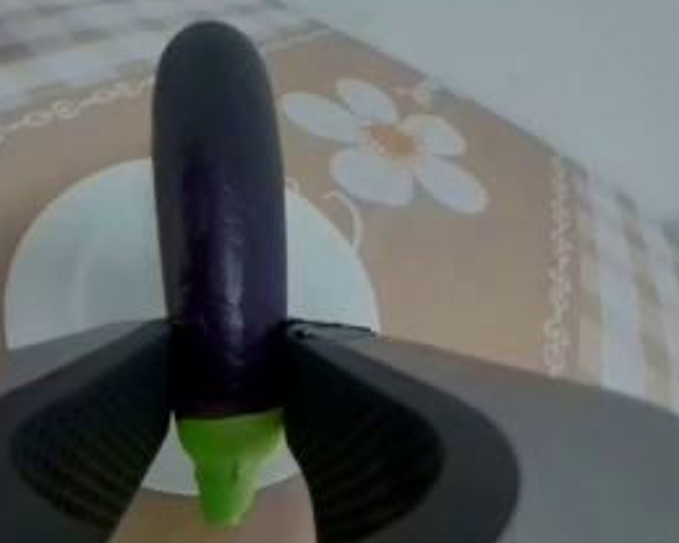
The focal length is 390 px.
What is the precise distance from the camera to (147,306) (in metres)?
0.177

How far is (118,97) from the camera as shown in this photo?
24.0cm

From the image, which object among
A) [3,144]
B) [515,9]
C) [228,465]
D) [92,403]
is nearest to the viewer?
[92,403]

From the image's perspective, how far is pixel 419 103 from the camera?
0.410 meters

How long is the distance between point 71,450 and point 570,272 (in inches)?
14.18

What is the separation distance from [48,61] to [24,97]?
5.8 centimetres

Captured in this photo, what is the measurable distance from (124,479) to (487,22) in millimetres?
509

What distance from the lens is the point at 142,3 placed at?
1.111 feet

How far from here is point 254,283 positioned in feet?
0.366

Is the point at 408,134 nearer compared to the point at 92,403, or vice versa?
the point at 92,403

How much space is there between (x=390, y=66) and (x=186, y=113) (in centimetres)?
41.6

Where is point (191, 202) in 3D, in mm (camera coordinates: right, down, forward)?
(-41, -18, 104)

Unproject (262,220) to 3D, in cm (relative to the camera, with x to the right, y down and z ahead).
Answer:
(-2.1, -1.4, 11.1)

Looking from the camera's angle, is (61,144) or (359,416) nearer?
(359,416)

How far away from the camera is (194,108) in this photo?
10.2cm

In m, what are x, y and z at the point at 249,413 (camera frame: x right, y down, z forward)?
(-0.024, 0.042, 0.118)

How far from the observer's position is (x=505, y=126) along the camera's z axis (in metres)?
0.457

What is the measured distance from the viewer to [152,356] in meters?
0.099

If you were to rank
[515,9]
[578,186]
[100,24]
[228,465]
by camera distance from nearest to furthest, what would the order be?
[228,465] < [100,24] < [515,9] < [578,186]

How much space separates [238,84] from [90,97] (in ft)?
0.673

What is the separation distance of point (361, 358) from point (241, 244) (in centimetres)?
4.3

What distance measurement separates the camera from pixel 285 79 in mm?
344

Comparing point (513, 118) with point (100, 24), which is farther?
point (513, 118)
